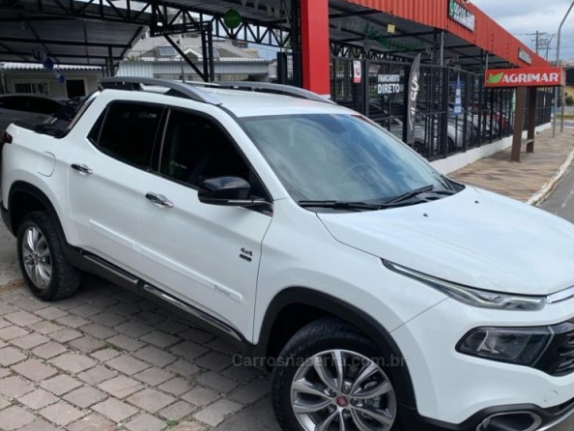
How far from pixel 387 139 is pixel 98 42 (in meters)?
20.2

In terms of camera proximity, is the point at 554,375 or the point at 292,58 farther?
the point at 292,58

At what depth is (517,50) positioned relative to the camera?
29254mm

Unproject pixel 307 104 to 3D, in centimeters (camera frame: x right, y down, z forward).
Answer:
(15, -79, 421)

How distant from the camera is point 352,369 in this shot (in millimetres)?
2832

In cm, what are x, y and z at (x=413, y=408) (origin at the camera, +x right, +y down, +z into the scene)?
(57, 87, 258)

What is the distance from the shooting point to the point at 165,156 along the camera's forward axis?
390cm

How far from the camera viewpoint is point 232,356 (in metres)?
4.24

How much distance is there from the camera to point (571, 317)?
8.42ft

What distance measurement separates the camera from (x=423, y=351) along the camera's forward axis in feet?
8.20

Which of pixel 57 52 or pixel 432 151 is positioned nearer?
pixel 432 151

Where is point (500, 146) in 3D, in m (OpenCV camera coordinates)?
(8.24, -2.67, 22.17)

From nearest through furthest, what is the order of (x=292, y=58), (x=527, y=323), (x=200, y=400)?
(x=527, y=323) < (x=200, y=400) < (x=292, y=58)

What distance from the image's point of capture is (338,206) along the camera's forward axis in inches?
124

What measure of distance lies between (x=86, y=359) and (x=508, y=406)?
2912mm

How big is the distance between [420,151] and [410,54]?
46.2 ft

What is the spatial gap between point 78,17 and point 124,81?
11.9 m

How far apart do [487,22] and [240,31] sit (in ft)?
30.5

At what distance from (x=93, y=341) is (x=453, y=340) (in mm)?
2959

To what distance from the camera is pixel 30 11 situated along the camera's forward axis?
48.9 feet

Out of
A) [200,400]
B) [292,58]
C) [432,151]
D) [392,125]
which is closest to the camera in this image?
[200,400]

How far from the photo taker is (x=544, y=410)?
2.50 metres

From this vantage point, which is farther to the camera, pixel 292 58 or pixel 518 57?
pixel 518 57
